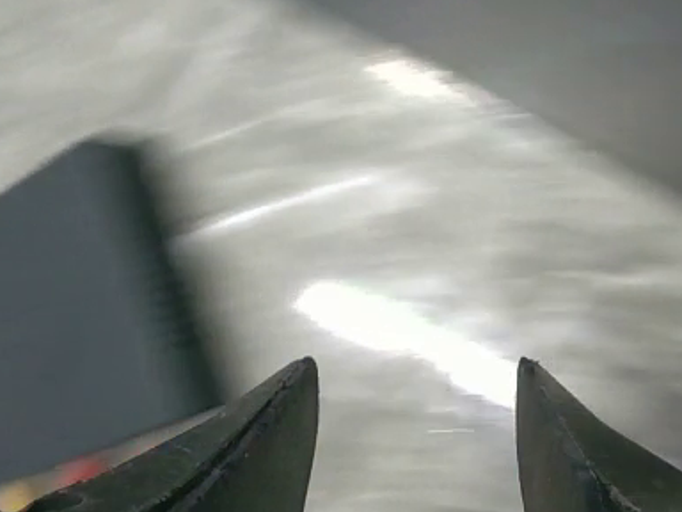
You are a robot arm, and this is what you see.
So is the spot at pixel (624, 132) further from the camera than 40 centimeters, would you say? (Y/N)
N
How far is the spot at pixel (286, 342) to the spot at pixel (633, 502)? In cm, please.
~17.5 centimeters
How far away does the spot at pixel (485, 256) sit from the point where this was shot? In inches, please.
~7.9 inches
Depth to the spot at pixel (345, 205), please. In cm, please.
~22.5 centimeters
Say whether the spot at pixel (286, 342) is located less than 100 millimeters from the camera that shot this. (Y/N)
N
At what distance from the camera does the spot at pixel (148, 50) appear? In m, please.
~0.265 meters
